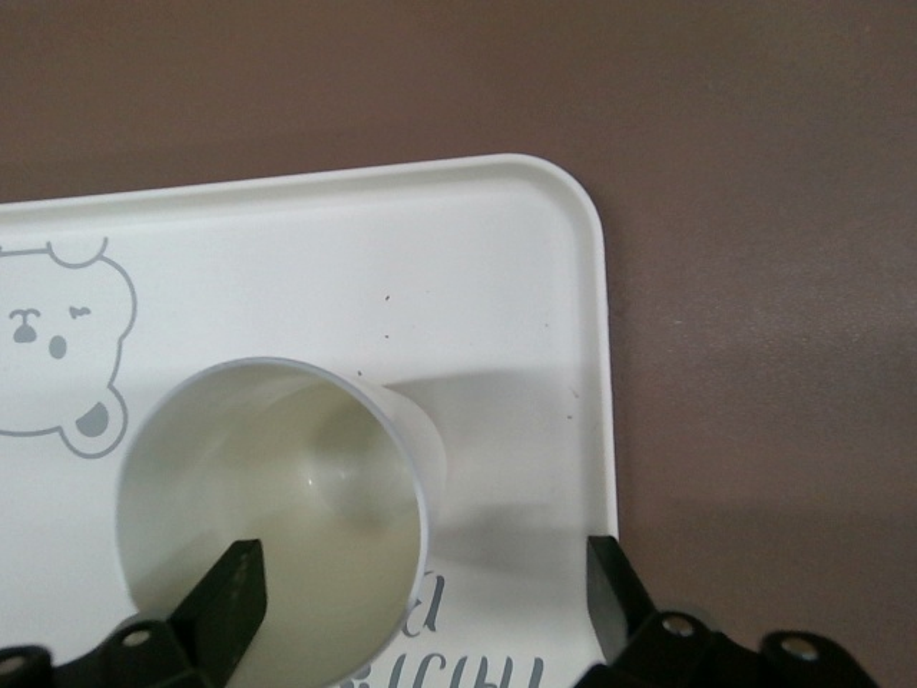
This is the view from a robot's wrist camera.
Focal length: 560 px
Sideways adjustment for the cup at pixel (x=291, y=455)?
left by 5.1 centimetres
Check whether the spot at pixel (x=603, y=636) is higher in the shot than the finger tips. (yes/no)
no
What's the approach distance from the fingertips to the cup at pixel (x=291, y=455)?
3.9 centimetres
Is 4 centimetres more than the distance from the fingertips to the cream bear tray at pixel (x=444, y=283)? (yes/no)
no
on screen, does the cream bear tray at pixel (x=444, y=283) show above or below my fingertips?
above
